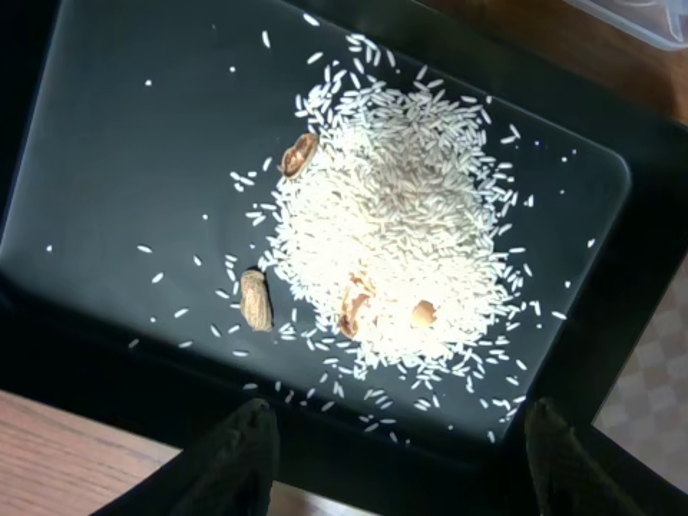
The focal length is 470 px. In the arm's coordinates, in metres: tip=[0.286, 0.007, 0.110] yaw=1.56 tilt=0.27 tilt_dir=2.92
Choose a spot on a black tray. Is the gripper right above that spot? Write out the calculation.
Black tray: pixel (158, 389)
Going straight down, the gripper lands at: (382, 288)
Offset right in the image: about -0.098 m
Offset up in the image: about -0.044 m
Image right, in the arm's axes = (cos(yaw), sin(yaw)) = (cos(1.56), sin(1.56)) = (0.011, 1.000)
Image up, in the arm's axes = (-sin(yaw), cos(yaw)) = (-1.000, 0.011)
Move = offset right * image right + offset up * image up = -0.098 * (0.011, 1.000) + (-0.044) * (-1.000, 0.011) = (0.043, -0.098) m
Target = tip + move = (0.286, 0.007) + (0.043, -0.098) = (0.329, -0.091) m
Length of the move = sqrt(0.043^2 + (-0.098)^2) = 0.107 m
Lined up (within 0.02 m)? 0.107 >= 0.02, so no
